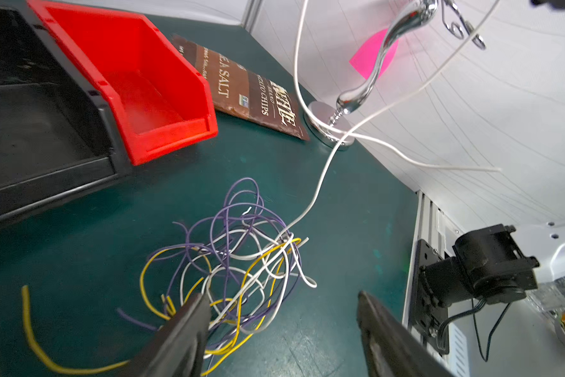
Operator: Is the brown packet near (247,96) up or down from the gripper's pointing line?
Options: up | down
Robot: up
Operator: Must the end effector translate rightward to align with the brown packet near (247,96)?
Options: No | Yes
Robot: No
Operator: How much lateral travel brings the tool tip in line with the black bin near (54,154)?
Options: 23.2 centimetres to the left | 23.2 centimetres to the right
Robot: 23.2 centimetres to the left
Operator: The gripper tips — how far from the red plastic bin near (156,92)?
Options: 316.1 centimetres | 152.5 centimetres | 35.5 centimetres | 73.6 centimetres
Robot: 35.5 centimetres
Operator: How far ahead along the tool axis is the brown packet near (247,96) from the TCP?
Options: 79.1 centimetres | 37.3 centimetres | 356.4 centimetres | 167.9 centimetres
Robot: 37.3 centimetres
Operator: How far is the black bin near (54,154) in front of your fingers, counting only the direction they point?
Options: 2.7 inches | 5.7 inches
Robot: 5.7 inches
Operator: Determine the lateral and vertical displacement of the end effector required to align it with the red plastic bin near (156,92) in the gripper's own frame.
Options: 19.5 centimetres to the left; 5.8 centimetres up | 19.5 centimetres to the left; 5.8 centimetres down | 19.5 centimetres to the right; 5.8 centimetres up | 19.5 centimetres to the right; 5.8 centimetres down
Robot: 19.5 centimetres to the left; 5.8 centimetres up
